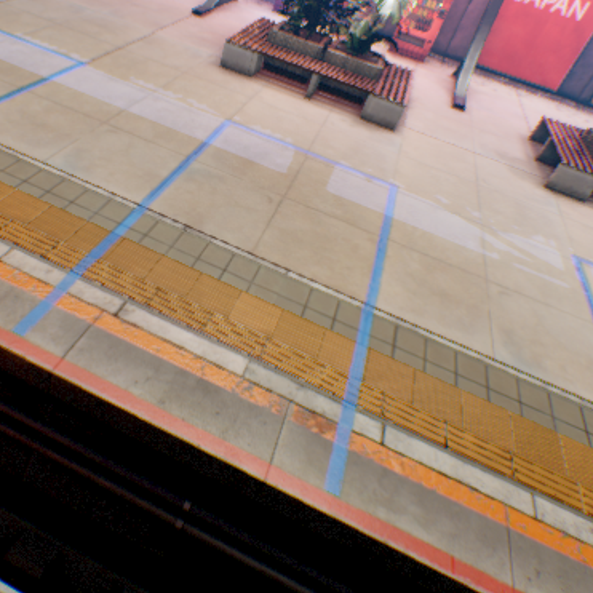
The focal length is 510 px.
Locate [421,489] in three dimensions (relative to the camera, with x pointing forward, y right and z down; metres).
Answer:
(4.88, 1.01, 1.59)

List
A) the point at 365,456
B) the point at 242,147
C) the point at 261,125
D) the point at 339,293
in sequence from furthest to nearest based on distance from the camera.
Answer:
1. the point at 261,125
2. the point at 242,147
3. the point at 339,293
4. the point at 365,456

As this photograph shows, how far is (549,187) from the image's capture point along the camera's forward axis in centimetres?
1049

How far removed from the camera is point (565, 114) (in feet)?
49.3

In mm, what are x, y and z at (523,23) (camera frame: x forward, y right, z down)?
(14536, 6425, -7840)

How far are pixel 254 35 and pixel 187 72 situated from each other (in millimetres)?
2053

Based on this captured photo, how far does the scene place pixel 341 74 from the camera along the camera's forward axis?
10.3m

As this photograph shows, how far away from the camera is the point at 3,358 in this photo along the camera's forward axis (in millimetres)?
4455

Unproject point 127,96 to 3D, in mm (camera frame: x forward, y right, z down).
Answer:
(8127, -2932, -3446)

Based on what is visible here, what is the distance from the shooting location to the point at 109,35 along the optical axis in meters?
9.81

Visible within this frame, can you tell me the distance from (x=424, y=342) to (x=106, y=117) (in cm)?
564

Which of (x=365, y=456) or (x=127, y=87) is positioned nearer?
(x=365, y=456)

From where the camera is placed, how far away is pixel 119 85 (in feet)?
27.3

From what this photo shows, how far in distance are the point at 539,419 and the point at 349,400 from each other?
211cm

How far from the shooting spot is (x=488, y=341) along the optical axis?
6.56 metres

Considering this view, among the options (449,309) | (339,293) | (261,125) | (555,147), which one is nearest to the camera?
(339,293)

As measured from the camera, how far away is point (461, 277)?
24.1 ft

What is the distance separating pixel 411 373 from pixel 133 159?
4.56 meters

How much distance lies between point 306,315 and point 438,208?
387 cm

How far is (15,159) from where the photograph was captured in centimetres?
609

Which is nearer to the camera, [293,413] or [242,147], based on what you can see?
[293,413]

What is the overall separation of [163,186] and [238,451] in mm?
3740
